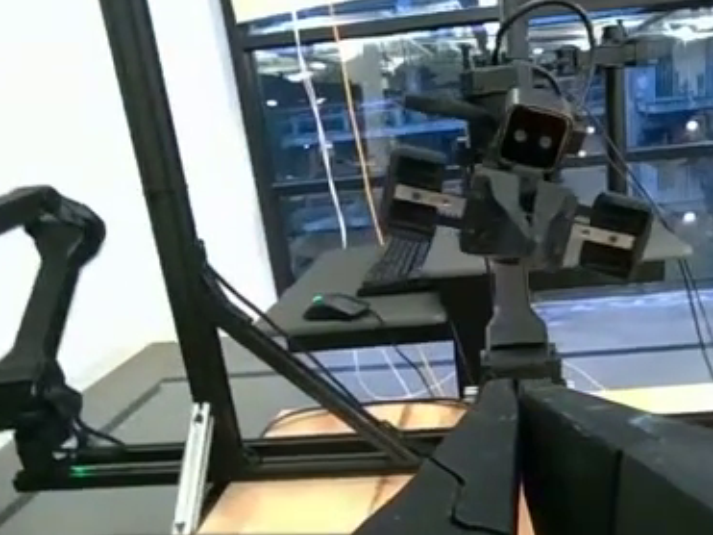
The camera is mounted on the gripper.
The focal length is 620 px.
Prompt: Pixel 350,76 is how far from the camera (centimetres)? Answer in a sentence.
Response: The distance between the lens and pixel 350,76 is 354.2 cm.

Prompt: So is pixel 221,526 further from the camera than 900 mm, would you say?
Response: No

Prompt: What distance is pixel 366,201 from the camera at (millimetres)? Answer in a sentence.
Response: The camera is separated from pixel 366,201 by 3697 mm.

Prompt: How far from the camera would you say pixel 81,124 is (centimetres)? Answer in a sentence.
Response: From the lens, pixel 81,124 is about 316.5 cm away.

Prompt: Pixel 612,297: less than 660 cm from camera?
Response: Yes

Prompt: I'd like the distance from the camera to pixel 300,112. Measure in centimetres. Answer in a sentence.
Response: Pixel 300,112 is at a depth of 369.1 cm.

